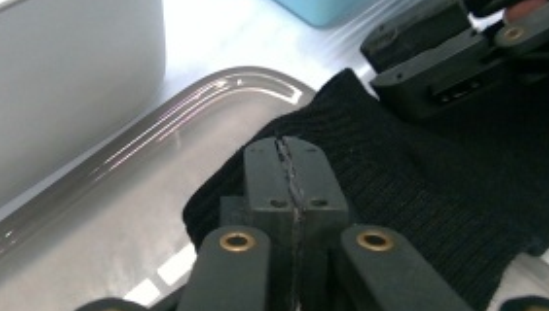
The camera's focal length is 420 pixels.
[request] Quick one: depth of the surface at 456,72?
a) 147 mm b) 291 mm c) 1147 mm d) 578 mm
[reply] a)
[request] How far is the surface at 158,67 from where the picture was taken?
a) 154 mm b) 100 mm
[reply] a)
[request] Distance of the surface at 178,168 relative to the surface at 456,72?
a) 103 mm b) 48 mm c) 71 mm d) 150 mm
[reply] a)
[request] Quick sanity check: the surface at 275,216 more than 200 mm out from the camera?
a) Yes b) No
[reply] b)
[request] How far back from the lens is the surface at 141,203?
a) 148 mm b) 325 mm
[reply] a)
